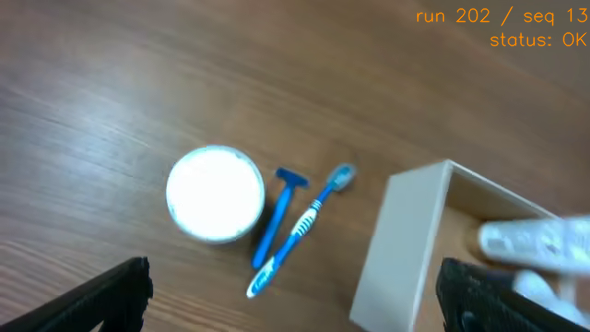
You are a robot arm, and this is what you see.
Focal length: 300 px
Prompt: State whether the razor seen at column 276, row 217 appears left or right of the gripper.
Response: Left.

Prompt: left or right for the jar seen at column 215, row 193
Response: Left.

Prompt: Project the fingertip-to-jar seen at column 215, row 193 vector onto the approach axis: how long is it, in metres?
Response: Approximately 0.146 metres.

